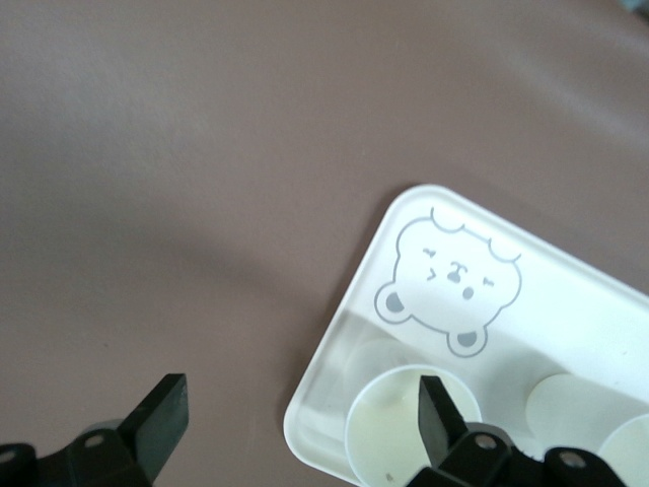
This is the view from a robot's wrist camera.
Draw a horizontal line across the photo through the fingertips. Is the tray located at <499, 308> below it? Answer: no
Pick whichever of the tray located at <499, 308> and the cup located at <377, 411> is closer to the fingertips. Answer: the cup
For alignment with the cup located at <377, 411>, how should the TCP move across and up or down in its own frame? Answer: 46 mm to the right, 67 mm down
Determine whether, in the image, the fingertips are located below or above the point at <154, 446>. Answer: above
